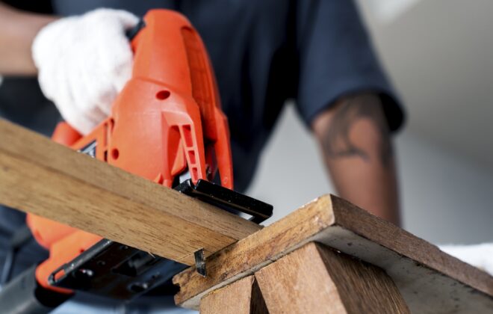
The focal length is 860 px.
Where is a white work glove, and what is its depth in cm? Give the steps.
Location: (84, 64)
Edge pixels: (69, 122), (99, 9)
Size in pixels = √((99 - 69)² + (122 - 9)²) = 117 px
True size ≈ 9.2 cm
Distance = focal length · true size / size in pixels = 860 · 9.2 / 117 = 67.6 cm
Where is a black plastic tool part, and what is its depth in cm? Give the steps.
Location: (140, 265)
Edge pixels: (53, 285), (257, 199)
Size in pixels = √((257 - 53)² + (285 - 199)²) = 221 px
True size ≈ 15.5 cm
Distance = focal length · true size / size in pixels = 860 · 15.5 / 221 = 60.3 cm
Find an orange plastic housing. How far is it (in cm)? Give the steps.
Location: (150, 126)
Edge pixels: (45, 285), (204, 48)
Size in pixels = √((204 - 45)² + (285 - 48)²) = 285 px
True size ≈ 20.3 cm
Distance = focal length · true size / size in pixels = 860 · 20.3 / 285 = 61.3 cm
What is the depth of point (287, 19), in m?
0.927
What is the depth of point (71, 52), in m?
0.668
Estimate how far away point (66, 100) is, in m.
0.674
